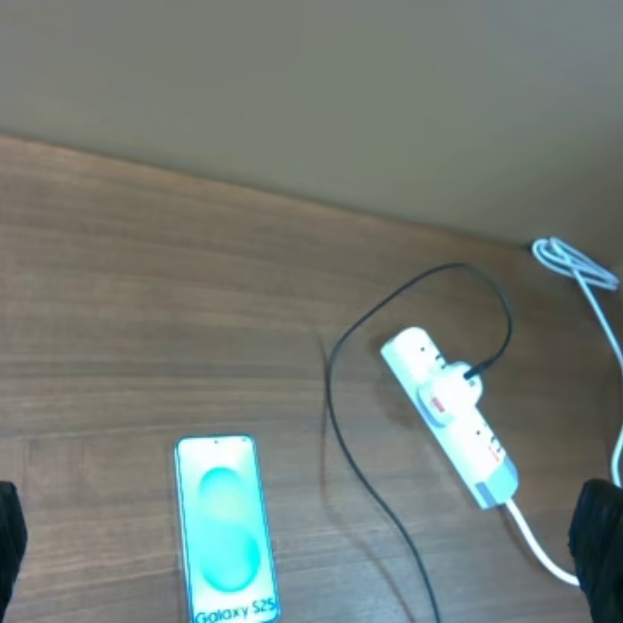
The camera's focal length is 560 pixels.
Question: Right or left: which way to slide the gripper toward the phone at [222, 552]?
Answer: Left.

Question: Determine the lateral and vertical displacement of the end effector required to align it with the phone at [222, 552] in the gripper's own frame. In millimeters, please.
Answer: 59 millimeters to the left; 284 millimeters down.

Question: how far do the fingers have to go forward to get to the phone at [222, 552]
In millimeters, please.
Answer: 235 millimeters.

